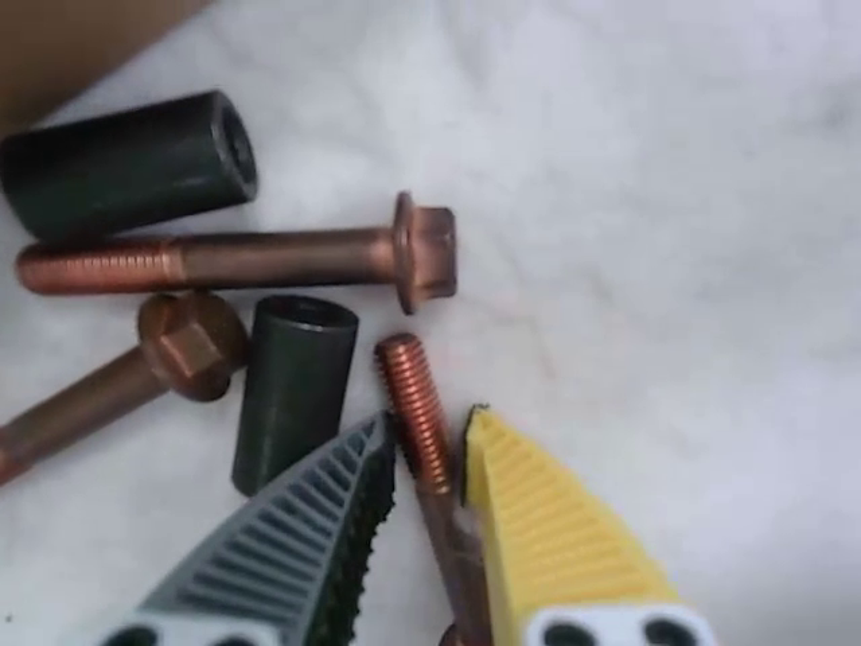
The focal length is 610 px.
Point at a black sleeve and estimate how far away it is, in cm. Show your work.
Position in the image: (289, 390)
Opposite edges: (285, 470), (309, 298)
Span in the image = √((309 - 285)² + (470 - 298)²) = 174 px
True span ≈ 3.0 cm
Depth = focal length · true span / span in the image = 610 · 3.0 / 174 = 10.5 cm
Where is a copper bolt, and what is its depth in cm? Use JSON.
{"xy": [410, 381], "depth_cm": 11.3}
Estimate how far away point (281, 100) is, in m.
0.109
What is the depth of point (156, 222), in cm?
10.1
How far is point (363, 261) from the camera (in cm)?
9.9
